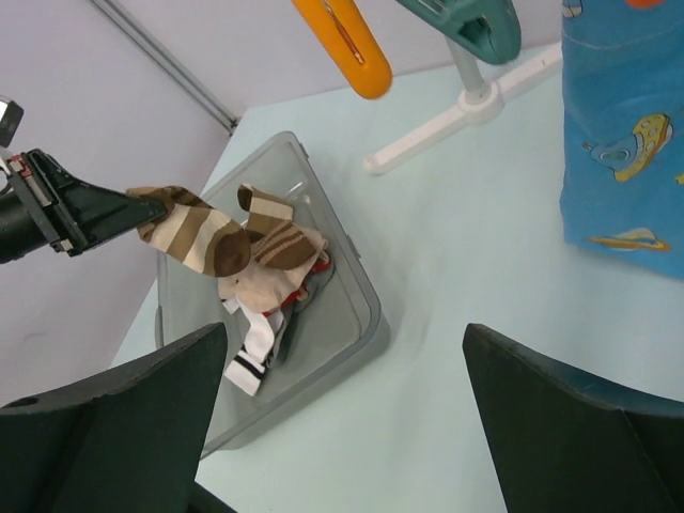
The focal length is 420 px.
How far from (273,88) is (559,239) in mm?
684

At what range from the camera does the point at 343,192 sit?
26.09 inches

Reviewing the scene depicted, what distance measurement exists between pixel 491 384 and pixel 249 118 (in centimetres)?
95.0

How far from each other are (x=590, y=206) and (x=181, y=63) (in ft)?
2.976

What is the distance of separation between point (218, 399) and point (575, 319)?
1.513ft

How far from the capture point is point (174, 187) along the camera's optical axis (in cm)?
46.8

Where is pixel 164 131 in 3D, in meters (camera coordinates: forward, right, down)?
(0.918, -0.412, -0.317)

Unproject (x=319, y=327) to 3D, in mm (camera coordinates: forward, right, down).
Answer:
(566, -40, 73)

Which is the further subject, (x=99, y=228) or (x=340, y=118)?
(x=340, y=118)

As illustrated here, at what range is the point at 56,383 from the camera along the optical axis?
0.793 metres

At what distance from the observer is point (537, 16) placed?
0.555 meters

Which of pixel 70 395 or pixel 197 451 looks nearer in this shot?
pixel 70 395

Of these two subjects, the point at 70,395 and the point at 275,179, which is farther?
the point at 275,179

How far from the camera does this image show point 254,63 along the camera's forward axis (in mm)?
825

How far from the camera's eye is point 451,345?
1.510 ft

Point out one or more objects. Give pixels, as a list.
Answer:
- teal clip [470,28]

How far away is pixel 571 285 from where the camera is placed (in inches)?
16.58

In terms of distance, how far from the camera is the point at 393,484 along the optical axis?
430 mm
